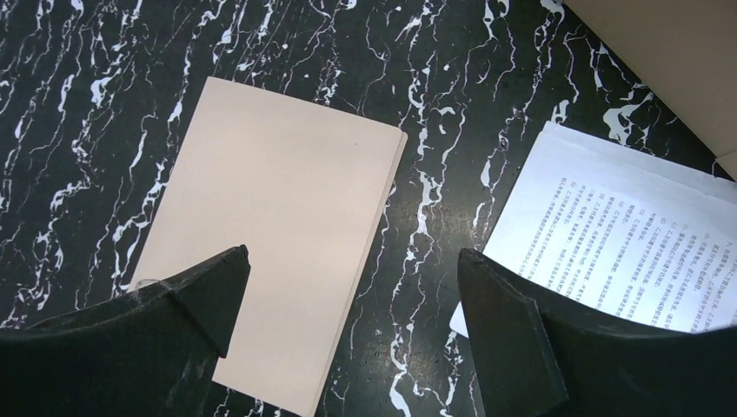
i need the depth for the folder seen at column 278, row 226
Approximately 40.6 cm.
Going by depth from the camera, is pixel column 505, row 344 the nearer one relative to pixel column 326, row 349? Answer yes or no.
Yes.
Which one's nearer, pixel column 156, row 328 or pixel column 178, row 148?
Pixel column 156, row 328.
Estimate how far from the lens the files seen at column 617, row 239 is.
Approximately 33.8 cm.
How far is the files seen at column 617, row 239 located from the folder seen at column 278, row 226?
Approximately 33.0 cm.
Let me know the depth of pixel column 288, row 335.
Approximately 38.8 cm.
